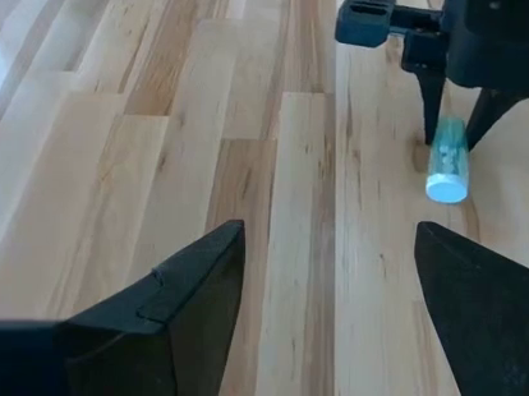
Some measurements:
**Is the tool tip left of the bottle at (446, 180)?**
yes

**Estimate the camera's range to the bottle at (446, 180). A rough figure will do. Tell me briefly.**
Its depth is about 27 centimetres.

